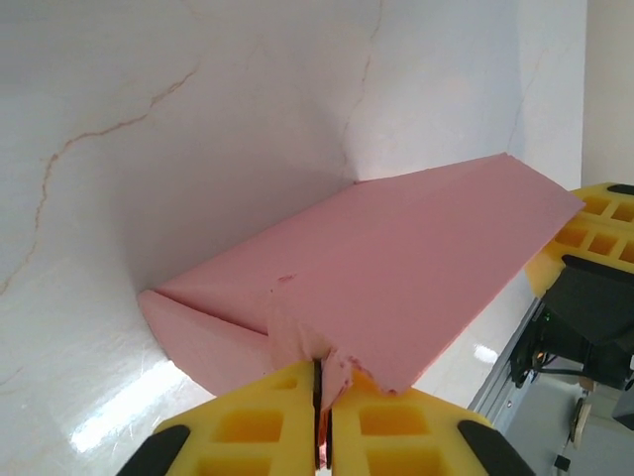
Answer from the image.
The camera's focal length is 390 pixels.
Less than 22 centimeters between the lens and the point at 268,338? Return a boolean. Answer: True
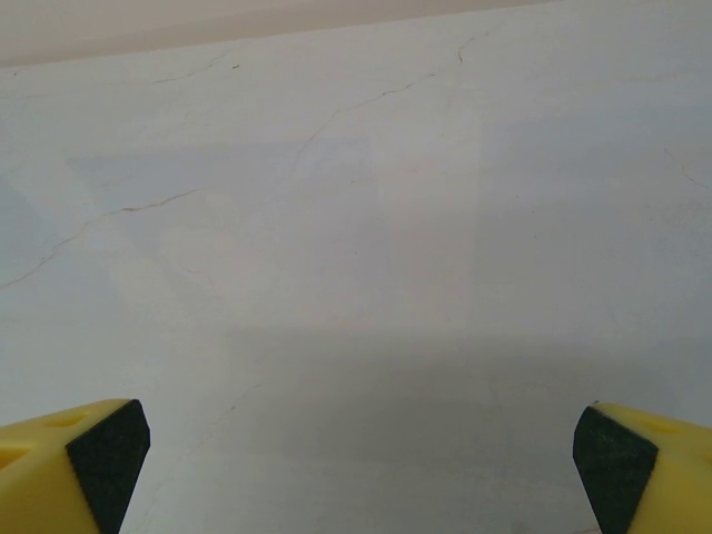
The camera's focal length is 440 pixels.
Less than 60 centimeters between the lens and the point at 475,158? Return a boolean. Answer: True
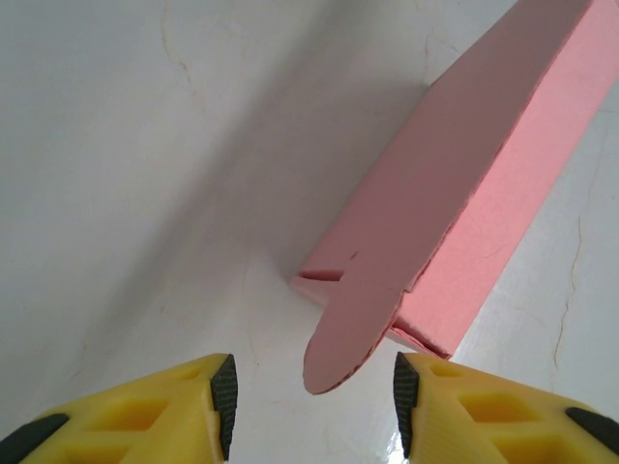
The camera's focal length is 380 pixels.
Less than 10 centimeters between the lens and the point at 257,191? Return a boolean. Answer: False
